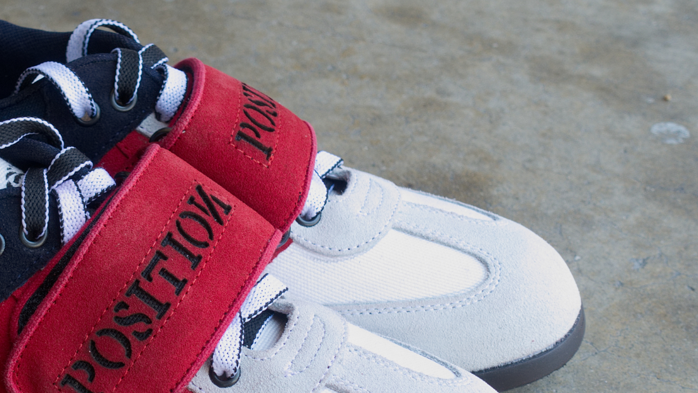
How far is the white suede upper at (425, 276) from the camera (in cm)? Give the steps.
Edge pixels: (294, 222), (576, 349)
Physical span ≈ 11.4 cm
Apparent span = √((576 − 294)² + (349 − 222)²) = 309 px
Focal length ≈ 1900 px
Depth = focal length × physical span ÷ apparent span = 1900 × 11.4 ÷ 309 = 70.1 cm
